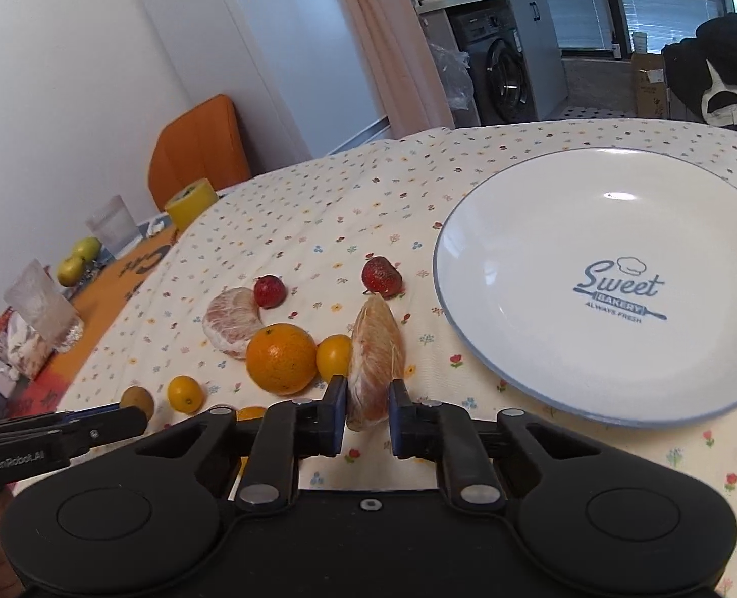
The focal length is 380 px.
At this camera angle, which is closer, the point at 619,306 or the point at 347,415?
the point at 347,415

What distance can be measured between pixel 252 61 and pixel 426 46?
1.883ft

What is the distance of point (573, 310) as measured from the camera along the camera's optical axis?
0.584 ft

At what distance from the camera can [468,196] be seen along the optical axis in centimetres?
22.6

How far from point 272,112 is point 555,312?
975 mm

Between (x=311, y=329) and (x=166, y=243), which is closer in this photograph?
(x=311, y=329)

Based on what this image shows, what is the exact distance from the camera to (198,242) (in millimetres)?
426

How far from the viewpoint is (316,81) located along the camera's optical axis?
913 mm

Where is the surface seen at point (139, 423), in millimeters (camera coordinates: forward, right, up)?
(189, -139, -76)

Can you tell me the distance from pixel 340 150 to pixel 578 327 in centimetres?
99.5

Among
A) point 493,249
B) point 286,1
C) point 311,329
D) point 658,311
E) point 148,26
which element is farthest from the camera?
point 148,26

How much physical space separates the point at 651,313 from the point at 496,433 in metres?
0.138

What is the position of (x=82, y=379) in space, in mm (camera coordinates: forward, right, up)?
(319, -314, -90)

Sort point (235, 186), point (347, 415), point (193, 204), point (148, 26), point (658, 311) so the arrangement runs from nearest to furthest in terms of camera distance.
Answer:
1. point (347, 415)
2. point (658, 311)
3. point (193, 204)
4. point (235, 186)
5. point (148, 26)

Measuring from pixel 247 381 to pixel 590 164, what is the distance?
27.9 centimetres

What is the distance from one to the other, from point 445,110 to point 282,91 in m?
0.599

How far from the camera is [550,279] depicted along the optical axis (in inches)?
7.81

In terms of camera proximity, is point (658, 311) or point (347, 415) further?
point (658, 311)

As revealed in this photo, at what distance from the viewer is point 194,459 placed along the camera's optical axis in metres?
0.065

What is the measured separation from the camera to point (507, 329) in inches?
7.09

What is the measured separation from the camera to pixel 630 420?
0.098m

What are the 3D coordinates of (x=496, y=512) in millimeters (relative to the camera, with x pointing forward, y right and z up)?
(52, 21, -35)

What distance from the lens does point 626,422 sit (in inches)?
3.87
